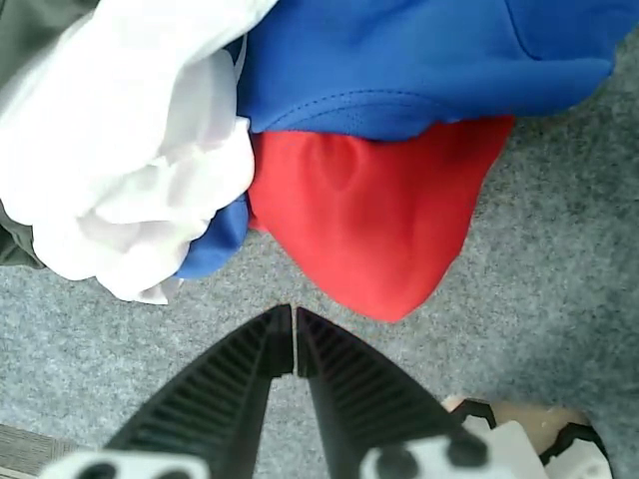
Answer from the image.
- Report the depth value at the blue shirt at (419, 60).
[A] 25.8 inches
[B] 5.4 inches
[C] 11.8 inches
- [B]
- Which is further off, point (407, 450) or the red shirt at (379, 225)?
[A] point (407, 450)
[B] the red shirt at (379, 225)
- [B]
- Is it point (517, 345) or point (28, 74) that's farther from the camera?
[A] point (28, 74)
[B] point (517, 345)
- [B]
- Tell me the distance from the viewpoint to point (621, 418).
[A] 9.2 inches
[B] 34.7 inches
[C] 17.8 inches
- [A]
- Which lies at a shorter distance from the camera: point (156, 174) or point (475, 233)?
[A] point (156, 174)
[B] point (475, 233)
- [A]
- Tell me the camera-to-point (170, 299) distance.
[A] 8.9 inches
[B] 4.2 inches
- [A]
